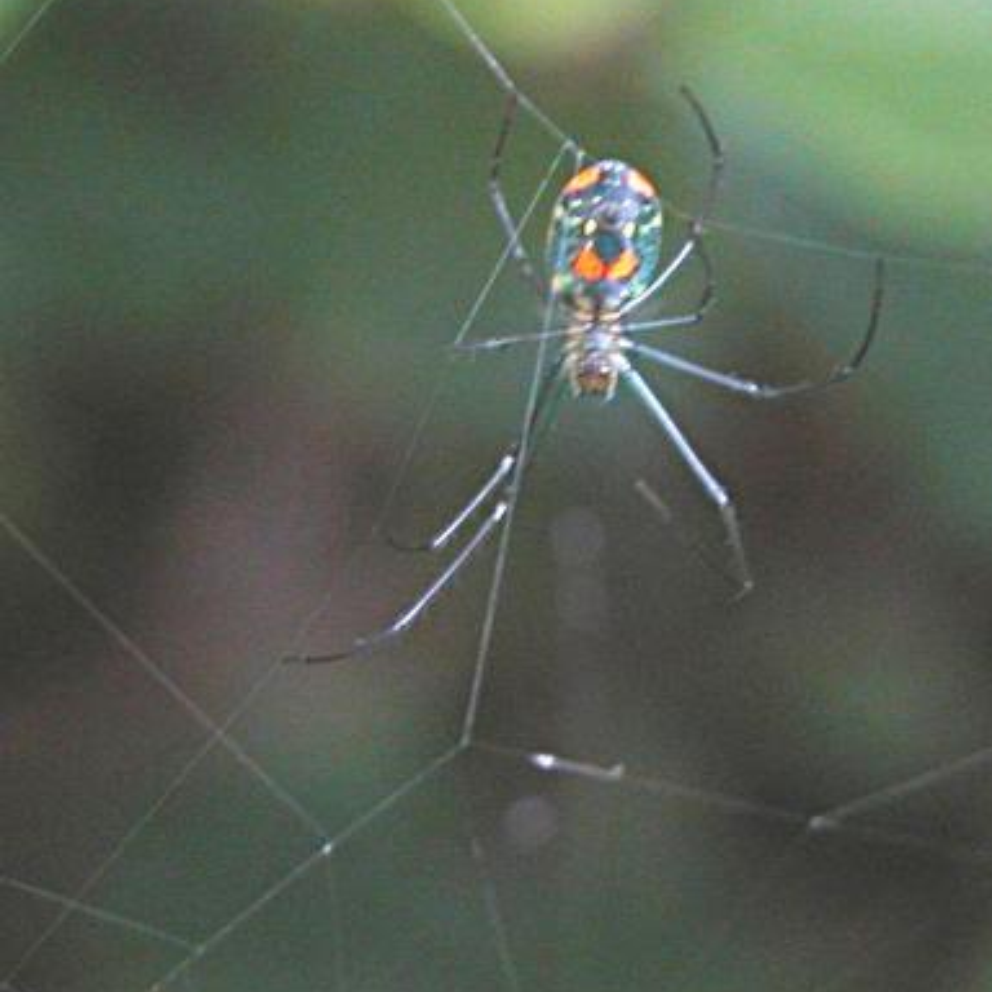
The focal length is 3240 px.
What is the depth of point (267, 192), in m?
0.08
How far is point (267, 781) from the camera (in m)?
0.09
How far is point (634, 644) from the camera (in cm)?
9.0
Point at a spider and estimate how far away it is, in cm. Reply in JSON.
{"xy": [603, 344], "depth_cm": 8.9}
